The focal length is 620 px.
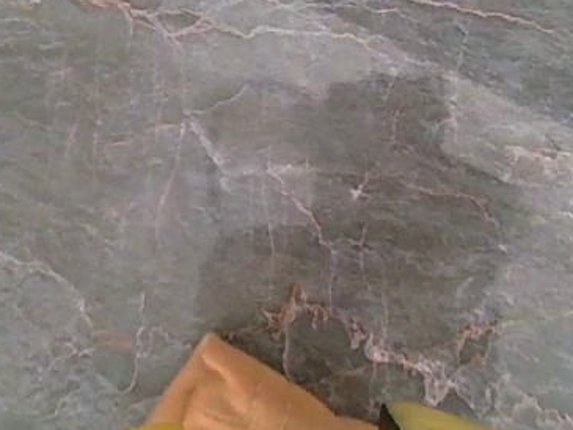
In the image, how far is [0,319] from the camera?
130 millimetres

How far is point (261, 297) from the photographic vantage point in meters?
0.122

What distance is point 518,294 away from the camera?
0.116m

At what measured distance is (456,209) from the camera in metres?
0.115

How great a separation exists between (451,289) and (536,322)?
1.7 centimetres

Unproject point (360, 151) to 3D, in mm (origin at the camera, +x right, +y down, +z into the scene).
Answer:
(14, -12, 116)

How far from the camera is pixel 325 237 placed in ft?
0.391

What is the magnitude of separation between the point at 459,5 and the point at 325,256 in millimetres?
52

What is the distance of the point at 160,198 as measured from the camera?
12.2cm

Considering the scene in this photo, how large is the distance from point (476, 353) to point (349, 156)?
45 mm

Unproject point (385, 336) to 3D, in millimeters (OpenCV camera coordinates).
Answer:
(19, 24, 120)

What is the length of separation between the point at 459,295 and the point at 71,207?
79 millimetres

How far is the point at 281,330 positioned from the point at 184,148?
1.60 inches

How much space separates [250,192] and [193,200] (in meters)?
0.011

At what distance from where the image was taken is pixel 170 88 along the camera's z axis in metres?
0.119

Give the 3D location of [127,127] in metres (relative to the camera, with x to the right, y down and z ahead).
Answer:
(-0.031, -0.017, 0.121)

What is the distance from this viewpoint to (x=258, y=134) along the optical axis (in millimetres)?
118

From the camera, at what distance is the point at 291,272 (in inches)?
4.76
